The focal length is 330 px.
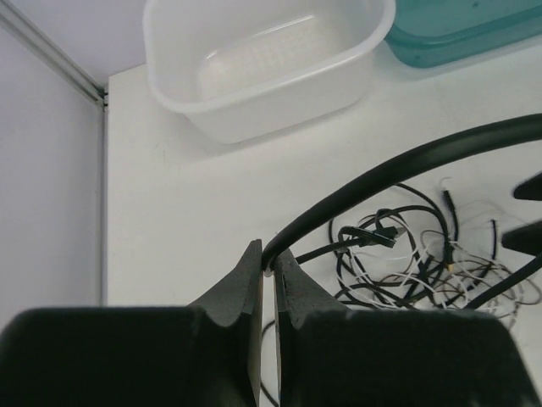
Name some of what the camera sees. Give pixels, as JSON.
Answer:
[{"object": "thick black cable", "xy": [398, 161]}]

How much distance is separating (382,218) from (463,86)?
248mm

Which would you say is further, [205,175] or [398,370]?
[205,175]

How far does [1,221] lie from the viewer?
45.6 cm

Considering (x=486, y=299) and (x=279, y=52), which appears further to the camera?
(x=279, y=52)

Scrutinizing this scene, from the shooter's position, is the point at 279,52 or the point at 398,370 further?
the point at 279,52

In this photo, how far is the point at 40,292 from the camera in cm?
48.6

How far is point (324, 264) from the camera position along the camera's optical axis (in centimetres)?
46.8

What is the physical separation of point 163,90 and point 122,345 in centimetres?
49.0

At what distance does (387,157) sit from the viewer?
498 millimetres

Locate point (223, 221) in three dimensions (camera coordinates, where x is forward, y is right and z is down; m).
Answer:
(0.526, -0.079, 0.020)

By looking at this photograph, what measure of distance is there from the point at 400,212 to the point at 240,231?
237mm

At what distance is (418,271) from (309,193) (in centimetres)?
18.7

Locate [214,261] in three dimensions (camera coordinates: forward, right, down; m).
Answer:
(0.508, -0.089, 0.080)

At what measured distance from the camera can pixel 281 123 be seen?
52.4 cm

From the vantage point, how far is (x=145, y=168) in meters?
0.599

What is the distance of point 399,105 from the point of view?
0.522 meters

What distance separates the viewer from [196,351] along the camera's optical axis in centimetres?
3.7
